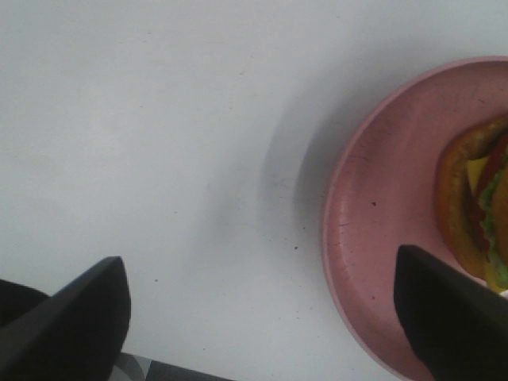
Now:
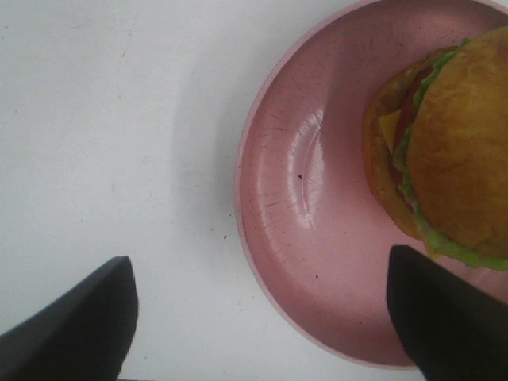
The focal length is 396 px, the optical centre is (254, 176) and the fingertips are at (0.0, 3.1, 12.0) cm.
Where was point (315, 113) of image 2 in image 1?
[398, 149]
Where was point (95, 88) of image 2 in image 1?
[212, 97]
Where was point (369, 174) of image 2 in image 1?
[441, 209]
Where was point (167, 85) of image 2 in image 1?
[273, 104]
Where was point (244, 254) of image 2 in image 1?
[322, 265]
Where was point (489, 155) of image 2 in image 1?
out of view
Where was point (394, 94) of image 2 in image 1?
[477, 143]
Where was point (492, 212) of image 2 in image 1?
out of view
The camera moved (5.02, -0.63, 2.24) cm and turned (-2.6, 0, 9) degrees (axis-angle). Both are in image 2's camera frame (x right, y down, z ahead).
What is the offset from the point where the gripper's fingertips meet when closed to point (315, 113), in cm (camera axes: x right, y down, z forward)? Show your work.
Match in image 1: (398, 149)
Lens distortion: small
With the camera's turn undone = (398, 149) rotated by (2.6, 0, -9) degrees = (391, 109)
Shift in x = 391 - 315 = 76 px
Pixels from centre = 391 - 254 = 137 px
Depth = (focal length × move right - pixels from centre × move ahead) / shift = (396 × 5.02 - 137 × 2.24) / 76 = (1987.92 - 306.88) / 76 = 1681.04 / 76 = 22.1 cm
Right of the camera = (x - centre x) × depth / focal length = (315 - 254) × 22.1 / 396 = 3.4 cm
Down from the camera = (y - centre y) × depth / focal length = (113 - 176) × 22.1 / 396 = -3.5 cm
From the fingertips = (right, down, depth) - fingertips = (3.4, -3.5, 22.1) - (0.0, 3.1, 12.0) = (3.4, -6.6, 10.1) cm
Between the fingers? no
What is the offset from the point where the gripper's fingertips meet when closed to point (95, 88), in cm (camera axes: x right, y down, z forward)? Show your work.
Match in image 1: (212, 97)
Lens distortion: small
With the camera's turn undone = (212, 97) rotated by (2.6, 0, -9) degrees = (198, 86)
Shift in x = 198 - 95 = 103 px
Pixels from centre = 198 - 254 = -56 px
Depth = (focal length × move right - pixels from centre × move ahead) / shift = (396 × 5.02 - (-56) × 2.24) / 103 = (1987.92 - (-125.44)) / 103 = 2113.36 / 103 = 20.5 cm
Right of the camera = (x - centre x) × depth / focal length = (95 - 254) × 20.5 / 396 = -8.2 cm
Down from the camera = (y - centre y) × depth / focal length = (88 - 176) × 20.5 / 396 = -4.6 cm
From the fingertips = (right, down, depth) - fingertips = (-8.2, -4.6, 20.5) - (0.0, 3.1, 12.0) = (-8.2, -7.7, 8.5) cm
Between the fingers? no
